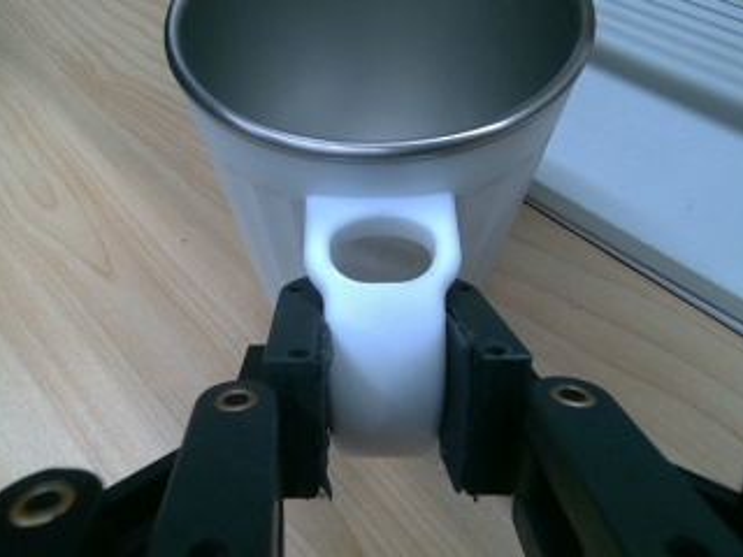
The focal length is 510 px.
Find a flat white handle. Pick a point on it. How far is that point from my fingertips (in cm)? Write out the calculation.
Where the fingertips would meet: at (373, 307), depth ≈ 11.2 cm
Flat white handle: at (384, 349), depth ≈ 7.8 cm
Forward = object depth - fingertip depth = 7.8 - 11.2 = -3.4 cm
Right of the fingertips ≈ -0.1 cm
Down from the fingertips ≈ 0.4 cm
Straight-line distance = √(forward² + right² + down²) = √((-3.4)² + (-0.1)² + 0.4²) = 3.4 cm
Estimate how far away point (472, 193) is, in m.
0.09
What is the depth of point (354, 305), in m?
0.08
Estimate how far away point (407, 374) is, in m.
0.08
